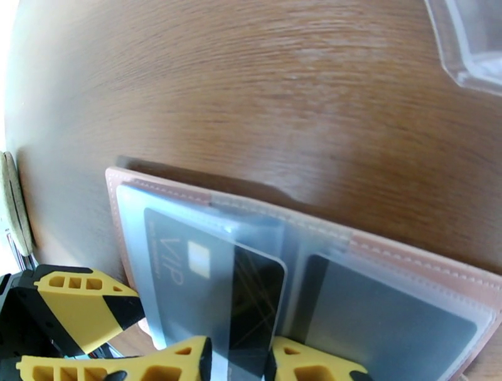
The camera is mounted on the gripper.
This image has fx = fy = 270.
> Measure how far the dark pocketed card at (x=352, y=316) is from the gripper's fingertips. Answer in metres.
0.043 m
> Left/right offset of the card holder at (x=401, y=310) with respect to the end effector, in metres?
Right: 0.038 m
